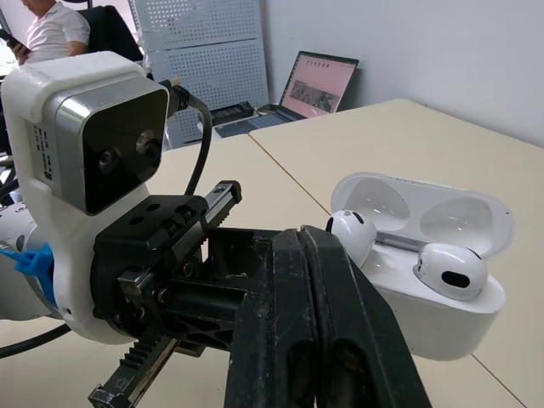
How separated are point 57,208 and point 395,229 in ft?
0.378

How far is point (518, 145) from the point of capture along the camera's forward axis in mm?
537

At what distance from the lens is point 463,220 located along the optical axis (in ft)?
0.357

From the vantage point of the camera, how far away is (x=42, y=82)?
95 millimetres

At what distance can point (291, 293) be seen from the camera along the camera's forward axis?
0.213ft

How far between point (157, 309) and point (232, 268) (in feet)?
0.140

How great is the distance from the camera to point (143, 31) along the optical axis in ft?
3.635

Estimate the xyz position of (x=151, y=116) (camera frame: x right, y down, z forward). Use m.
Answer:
(-0.046, -0.034, 0.125)

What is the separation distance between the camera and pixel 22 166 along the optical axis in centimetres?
10.6

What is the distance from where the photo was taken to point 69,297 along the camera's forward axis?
0.400 feet

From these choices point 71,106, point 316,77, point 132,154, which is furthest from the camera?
point 316,77

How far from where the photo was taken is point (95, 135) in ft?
0.335

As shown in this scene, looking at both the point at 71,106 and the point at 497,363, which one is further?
the point at 497,363

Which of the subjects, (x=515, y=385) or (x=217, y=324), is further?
(x=515, y=385)

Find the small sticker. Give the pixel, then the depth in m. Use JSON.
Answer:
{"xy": [44, 141], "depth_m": 0.101}

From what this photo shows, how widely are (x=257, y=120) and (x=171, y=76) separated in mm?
409

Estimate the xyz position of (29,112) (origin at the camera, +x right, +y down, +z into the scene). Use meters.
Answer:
(-0.071, -0.027, 0.095)
